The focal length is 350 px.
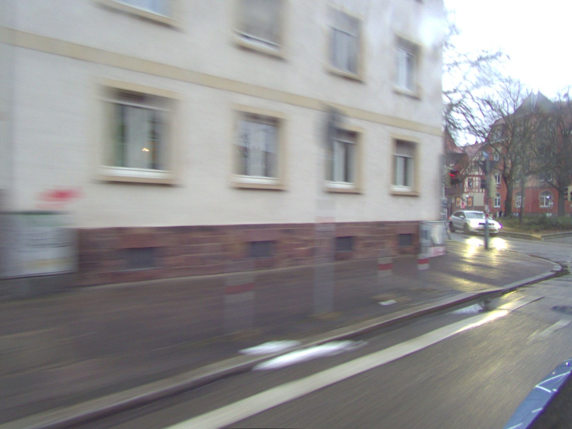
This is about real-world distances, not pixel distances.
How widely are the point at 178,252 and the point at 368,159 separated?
6012 millimetres

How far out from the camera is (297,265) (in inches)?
341

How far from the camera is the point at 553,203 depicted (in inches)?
2329

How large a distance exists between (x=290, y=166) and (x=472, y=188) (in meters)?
80.7

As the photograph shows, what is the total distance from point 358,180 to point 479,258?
4.71m

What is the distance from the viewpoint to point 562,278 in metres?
9.07

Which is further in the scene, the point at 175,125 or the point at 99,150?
the point at 175,125

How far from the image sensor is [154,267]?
21.9 feet

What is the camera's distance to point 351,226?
9.81 m

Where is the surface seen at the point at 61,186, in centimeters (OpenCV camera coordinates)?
(-379, -45, 574)

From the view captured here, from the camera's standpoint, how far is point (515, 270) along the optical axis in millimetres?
9881

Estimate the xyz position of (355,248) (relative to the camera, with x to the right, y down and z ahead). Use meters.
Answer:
(1.91, 0.89, 9.93)

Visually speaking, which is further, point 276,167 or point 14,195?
point 276,167

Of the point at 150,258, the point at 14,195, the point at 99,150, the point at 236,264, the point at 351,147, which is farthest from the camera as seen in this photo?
the point at 351,147

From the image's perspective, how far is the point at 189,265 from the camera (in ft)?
23.0

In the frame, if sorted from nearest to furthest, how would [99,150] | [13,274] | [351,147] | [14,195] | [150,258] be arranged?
[13,274], [14,195], [99,150], [150,258], [351,147]

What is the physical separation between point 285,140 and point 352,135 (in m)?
2.48

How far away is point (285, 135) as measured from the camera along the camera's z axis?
334 inches

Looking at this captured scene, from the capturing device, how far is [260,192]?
26.6 ft

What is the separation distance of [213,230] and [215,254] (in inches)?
19.9

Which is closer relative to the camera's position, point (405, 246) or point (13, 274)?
point (13, 274)

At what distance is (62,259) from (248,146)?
4648mm

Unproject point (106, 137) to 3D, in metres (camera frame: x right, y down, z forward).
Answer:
(-3.23, -1.33, 6.17)
